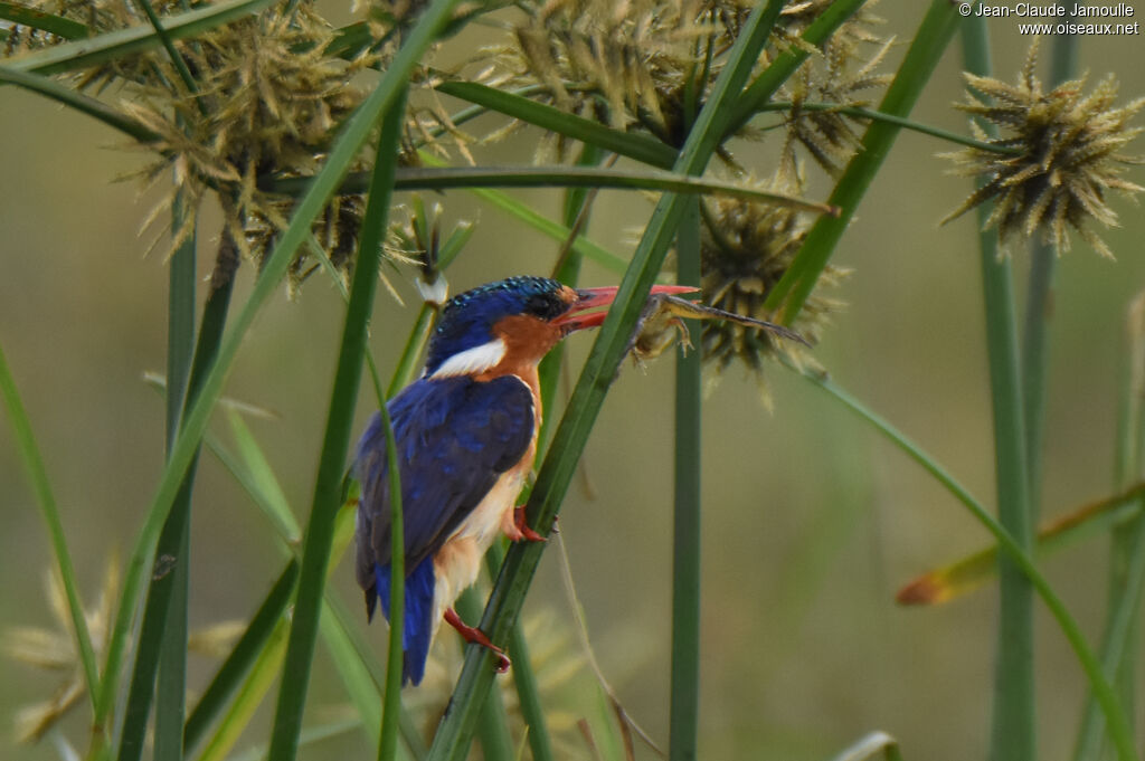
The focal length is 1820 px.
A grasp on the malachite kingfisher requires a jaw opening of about 3.7 centimetres.
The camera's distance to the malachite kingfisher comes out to 40.9 centimetres.
